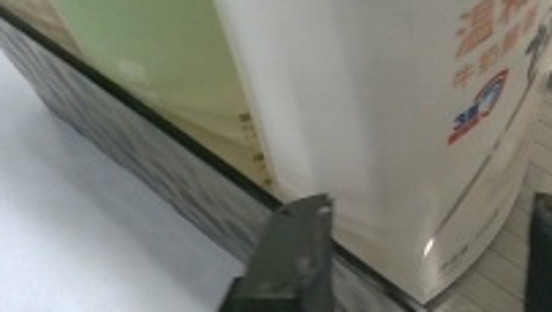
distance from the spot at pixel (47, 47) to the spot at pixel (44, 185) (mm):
86
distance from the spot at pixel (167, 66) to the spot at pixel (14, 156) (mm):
139
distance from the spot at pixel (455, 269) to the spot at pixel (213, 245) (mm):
89
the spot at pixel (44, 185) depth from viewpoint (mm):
253
